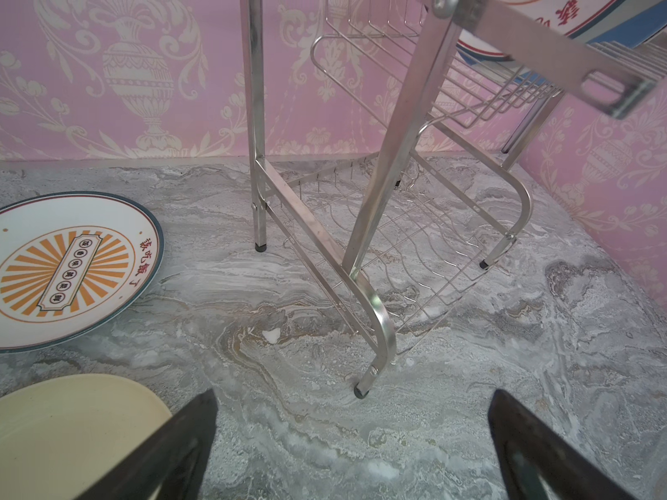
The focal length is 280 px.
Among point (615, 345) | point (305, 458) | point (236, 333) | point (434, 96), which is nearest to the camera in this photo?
point (434, 96)

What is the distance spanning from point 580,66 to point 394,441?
33.4cm

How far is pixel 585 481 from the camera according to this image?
2.25 inches

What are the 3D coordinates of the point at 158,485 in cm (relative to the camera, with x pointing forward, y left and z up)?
(7.0, 4.1, -5.2)

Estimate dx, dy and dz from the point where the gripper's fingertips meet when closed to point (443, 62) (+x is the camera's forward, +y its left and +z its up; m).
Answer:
(0.024, -0.042, 0.127)

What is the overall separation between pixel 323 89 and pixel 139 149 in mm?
330

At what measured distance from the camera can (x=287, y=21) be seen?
41.7 cm

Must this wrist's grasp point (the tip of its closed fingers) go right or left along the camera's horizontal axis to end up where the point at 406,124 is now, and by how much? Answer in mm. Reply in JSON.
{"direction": "right", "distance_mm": 30}

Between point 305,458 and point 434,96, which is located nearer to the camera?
point 434,96

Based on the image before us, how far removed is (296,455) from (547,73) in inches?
13.14

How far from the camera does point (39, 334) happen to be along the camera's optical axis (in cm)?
30.0

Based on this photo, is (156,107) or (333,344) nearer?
(333,344)

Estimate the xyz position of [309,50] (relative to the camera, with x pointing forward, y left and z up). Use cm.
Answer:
(45.5, 3.7, 30.4)

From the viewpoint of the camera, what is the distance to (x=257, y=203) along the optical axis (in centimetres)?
35.4

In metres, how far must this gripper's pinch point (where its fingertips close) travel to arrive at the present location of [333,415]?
0.25

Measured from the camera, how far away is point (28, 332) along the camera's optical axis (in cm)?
30.0

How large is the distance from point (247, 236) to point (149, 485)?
14.94 inches

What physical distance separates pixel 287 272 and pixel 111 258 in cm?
21.0

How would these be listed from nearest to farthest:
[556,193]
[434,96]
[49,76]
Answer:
1. [434,96]
2. [49,76]
3. [556,193]

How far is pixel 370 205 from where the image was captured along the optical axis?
7.31 inches

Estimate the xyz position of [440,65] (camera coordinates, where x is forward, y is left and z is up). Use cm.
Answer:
(11.9, -4.8, 7.6)

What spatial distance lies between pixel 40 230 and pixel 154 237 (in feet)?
0.42

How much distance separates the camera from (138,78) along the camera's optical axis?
418 mm

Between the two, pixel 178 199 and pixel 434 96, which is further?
pixel 178 199

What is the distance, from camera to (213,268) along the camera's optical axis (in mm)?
388

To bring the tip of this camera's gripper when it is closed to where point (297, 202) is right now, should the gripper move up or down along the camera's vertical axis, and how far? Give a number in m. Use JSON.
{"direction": "up", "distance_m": 0.093}

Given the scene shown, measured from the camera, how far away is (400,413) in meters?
0.32
